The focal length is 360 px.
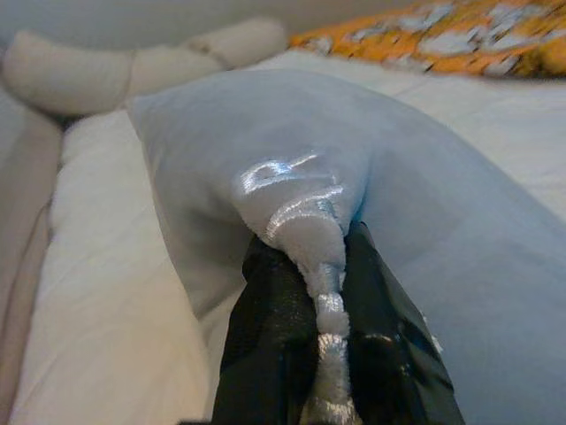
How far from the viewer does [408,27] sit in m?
1.01

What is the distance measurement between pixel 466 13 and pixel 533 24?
24.6cm

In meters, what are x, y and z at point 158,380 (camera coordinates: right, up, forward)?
(-0.099, -0.127, 0.276)

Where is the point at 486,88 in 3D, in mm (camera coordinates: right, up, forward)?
(337, 213, 613)

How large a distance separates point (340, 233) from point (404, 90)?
687mm

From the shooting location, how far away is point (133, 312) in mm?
341

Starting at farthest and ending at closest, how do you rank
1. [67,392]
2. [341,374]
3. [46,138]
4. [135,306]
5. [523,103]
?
[46,138] → [523,103] → [135,306] → [67,392] → [341,374]

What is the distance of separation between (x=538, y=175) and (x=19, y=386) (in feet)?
1.77

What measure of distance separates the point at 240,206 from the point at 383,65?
33.20 inches

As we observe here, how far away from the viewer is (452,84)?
2.155 ft

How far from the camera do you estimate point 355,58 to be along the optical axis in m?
0.90

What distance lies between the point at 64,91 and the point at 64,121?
0.09 metres

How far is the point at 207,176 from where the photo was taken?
0.351ft

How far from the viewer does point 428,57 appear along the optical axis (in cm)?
77.0

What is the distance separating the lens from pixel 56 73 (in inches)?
33.89

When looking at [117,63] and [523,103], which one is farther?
[117,63]

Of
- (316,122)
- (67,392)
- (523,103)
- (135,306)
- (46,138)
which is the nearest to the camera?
(316,122)

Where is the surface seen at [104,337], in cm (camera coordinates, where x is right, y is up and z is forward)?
(-16.3, -11.0, 32.2)

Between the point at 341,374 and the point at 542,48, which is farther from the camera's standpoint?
the point at 542,48

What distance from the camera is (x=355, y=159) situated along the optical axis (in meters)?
0.09

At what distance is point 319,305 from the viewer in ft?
0.20

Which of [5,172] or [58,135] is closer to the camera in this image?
[5,172]

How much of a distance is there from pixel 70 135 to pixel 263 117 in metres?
0.89
